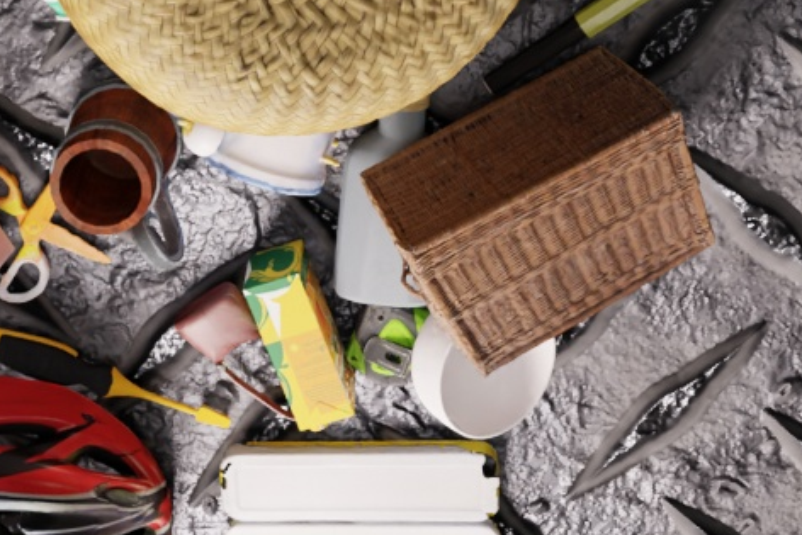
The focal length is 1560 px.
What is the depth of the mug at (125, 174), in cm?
104.3
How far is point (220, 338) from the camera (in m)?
1.117
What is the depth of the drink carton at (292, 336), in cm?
110.1
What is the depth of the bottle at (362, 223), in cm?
106.4
